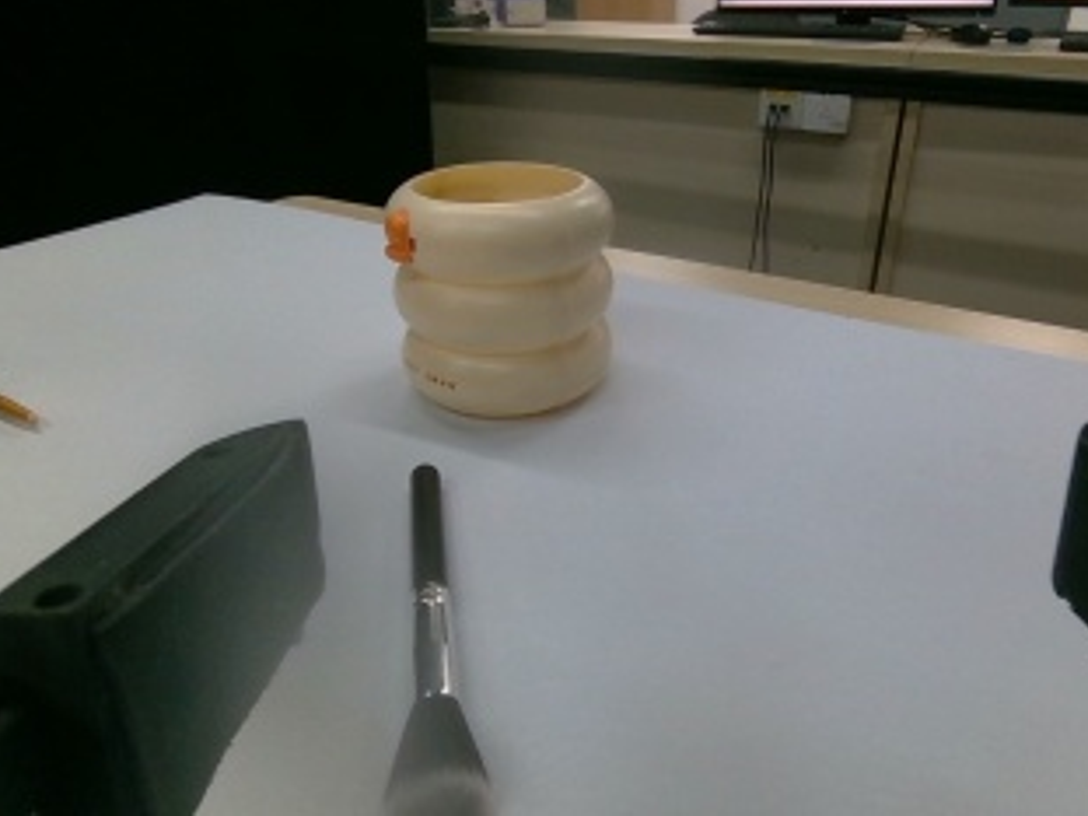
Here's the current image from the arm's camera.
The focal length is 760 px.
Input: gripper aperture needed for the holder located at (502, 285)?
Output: I'd estimate 3.7 in.
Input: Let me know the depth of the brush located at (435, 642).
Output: 8.8 in or so.
